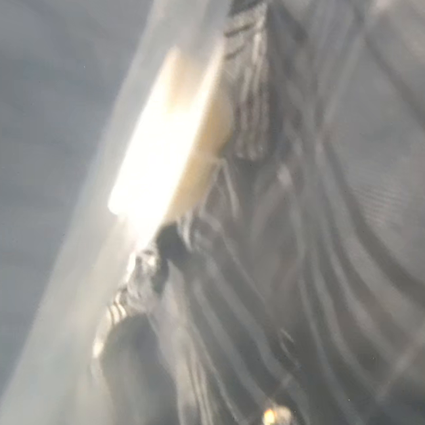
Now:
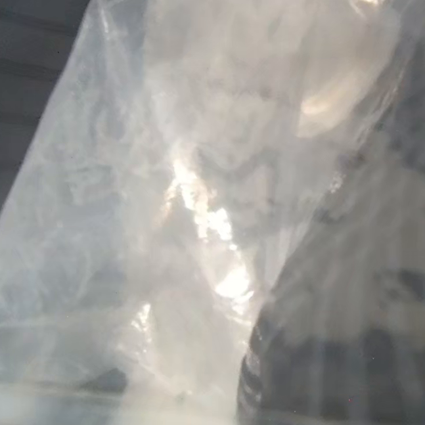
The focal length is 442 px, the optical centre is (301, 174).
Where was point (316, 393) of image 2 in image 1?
moved
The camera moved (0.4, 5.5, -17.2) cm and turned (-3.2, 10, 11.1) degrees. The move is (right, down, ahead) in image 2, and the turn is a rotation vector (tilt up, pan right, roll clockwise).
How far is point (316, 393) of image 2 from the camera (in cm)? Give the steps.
In image 1: it moved, so can't triangulate
Depth by eye ≈ 7.6 cm
